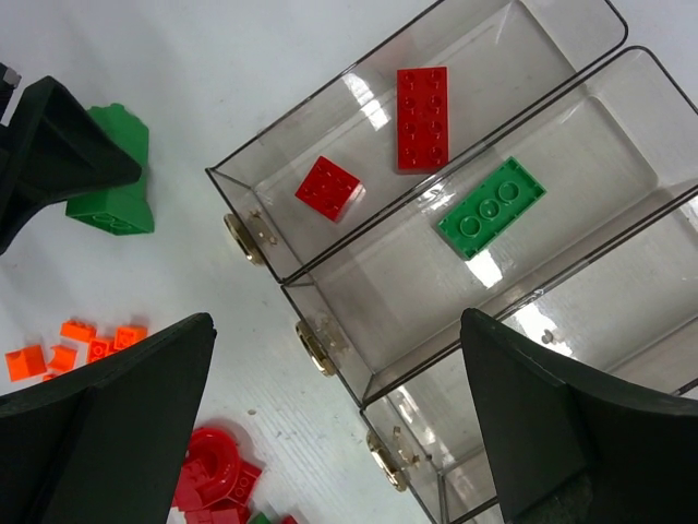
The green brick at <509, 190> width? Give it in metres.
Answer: It's about 0.030 m across.
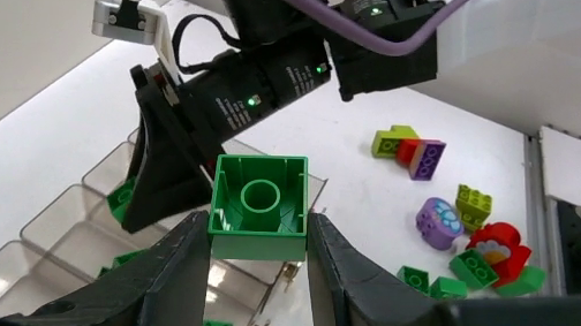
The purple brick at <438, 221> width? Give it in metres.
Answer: It's about 0.058 m across.
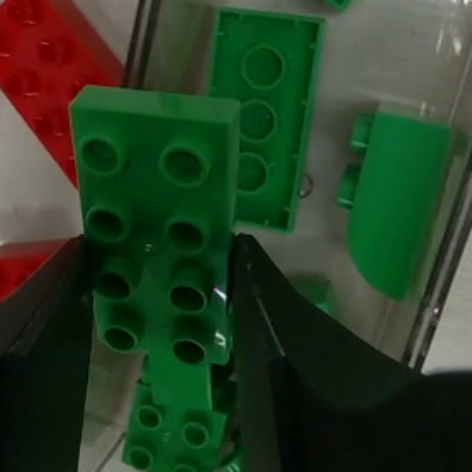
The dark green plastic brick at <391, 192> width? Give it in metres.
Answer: It's about 0.025 m across.
